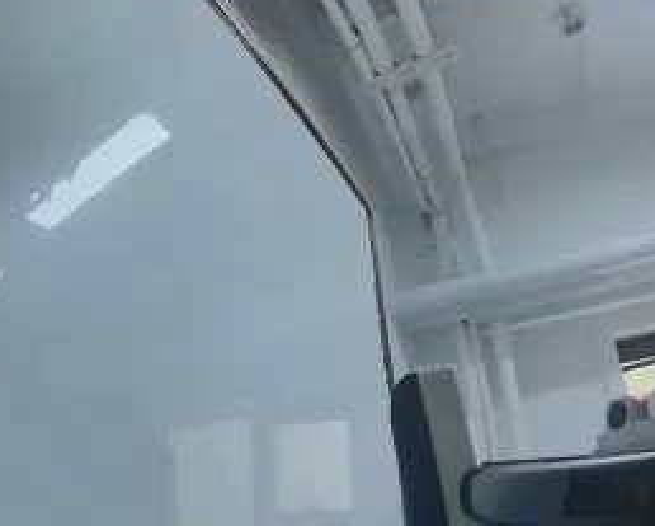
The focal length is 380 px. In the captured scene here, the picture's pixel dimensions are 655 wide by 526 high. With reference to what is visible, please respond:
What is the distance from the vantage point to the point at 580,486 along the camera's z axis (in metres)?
0.129

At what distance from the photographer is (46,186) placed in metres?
0.169

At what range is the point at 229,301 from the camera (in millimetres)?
280

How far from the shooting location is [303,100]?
5.230ft

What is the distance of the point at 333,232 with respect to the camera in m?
0.527

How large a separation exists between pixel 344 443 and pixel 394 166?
245.0 centimetres

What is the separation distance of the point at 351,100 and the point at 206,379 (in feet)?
7.710

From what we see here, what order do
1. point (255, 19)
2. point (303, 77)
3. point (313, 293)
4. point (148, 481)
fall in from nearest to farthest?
point (148, 481)
point (313, 293)
point (255, 19)
point (303, 77)

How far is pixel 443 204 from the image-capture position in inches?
91.04

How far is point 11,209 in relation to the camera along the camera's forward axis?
0.149 meters

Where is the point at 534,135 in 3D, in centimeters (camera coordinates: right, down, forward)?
(137.2, -89.9, 241.7)

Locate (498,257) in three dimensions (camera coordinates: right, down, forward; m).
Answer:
(0.967, -0.052, 2.081)

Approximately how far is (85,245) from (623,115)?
317.0 cm

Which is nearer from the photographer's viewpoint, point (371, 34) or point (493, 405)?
point (371, 34)

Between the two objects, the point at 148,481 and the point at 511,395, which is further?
the point at 511,395

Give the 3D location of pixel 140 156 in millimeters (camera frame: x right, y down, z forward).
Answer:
(-119, -72, 237)

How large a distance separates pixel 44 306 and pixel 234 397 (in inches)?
5.55

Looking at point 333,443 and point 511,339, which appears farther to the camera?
point 511,339

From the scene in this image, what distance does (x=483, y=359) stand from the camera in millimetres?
1972

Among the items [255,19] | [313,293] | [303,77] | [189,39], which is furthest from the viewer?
[303,77]

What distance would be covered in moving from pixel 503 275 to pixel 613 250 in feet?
1.770

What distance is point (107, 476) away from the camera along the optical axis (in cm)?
14.8

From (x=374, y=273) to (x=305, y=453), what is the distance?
39.5cm
